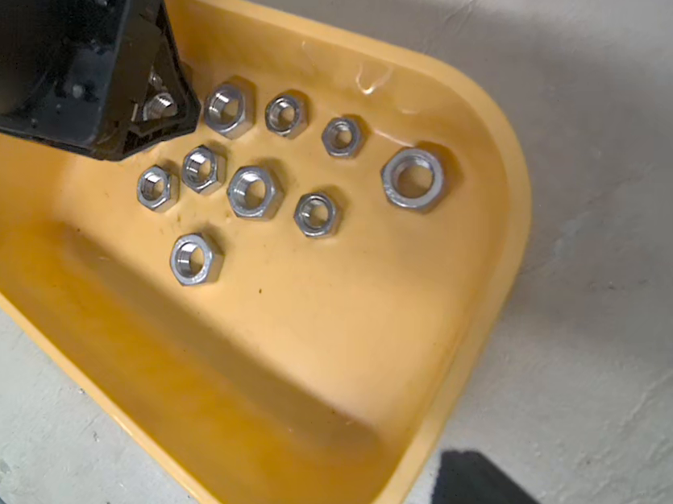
> Figure out whether the yellow tray at (495, 284) or the spot at pixel (222, 349) is nearer the camera. Reply in plain English.
Looks like the yellow tray at (495, 284).
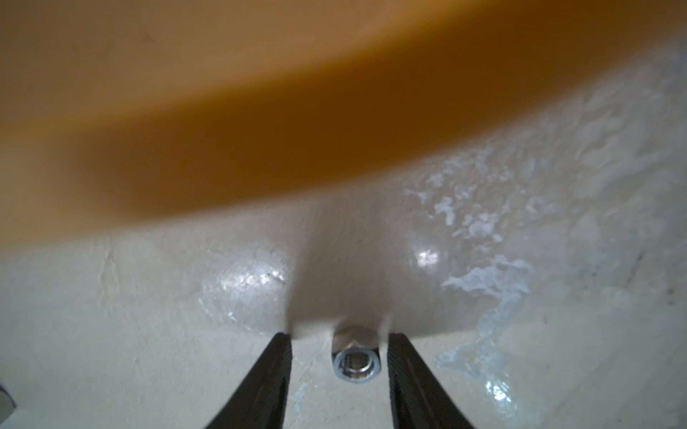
> Figure out whether the box wall at (297, 111) or the desktop at (111, 353) is nearer the camera. Reply in plain English.
Looks like the box wall.
